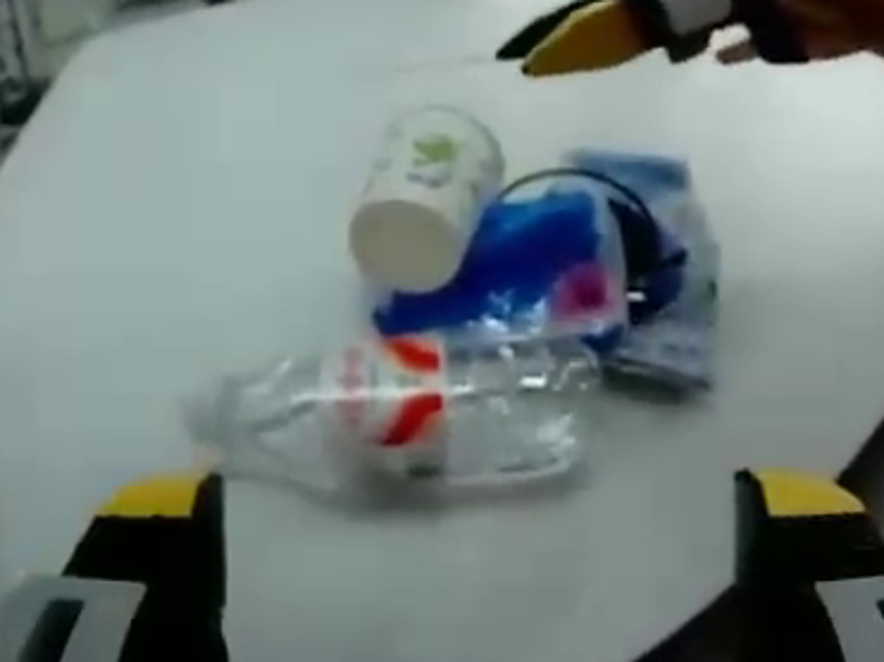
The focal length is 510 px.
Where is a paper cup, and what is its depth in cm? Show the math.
Position in the image: (420, 194)
Endpoints: (367, 176), (472, 228)
Size in the image = √((472 − 367)² + (228 − 176)²) = 117 px
Actual size ≈ 5.4 cm
Distance from the camera = focal length × actual size ÷ size in the image = 510 × 5.4 ÷ 117 = 23.5 cm
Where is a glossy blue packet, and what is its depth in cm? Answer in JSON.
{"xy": [527, 263], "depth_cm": 25.2}
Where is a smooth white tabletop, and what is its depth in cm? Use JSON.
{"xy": [170, 158], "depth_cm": 39.7}
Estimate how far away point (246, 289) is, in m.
0.28
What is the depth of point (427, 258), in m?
0.23
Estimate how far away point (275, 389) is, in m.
0.18
